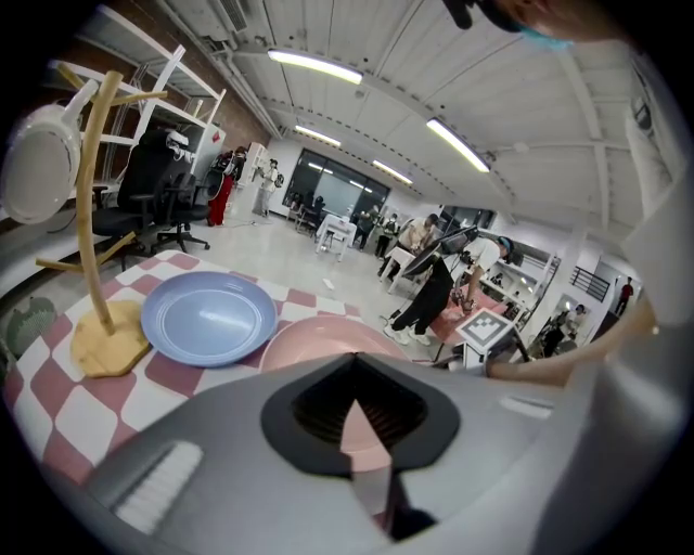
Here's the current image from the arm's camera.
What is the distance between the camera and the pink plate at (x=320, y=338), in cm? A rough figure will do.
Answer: 28 cm.
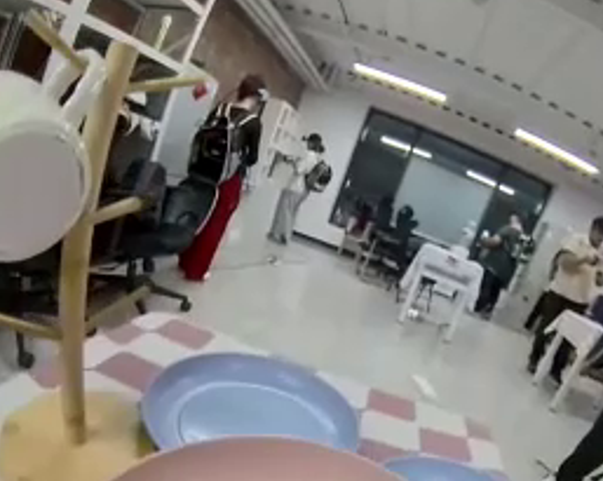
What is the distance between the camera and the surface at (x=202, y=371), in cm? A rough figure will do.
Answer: 46 cm.
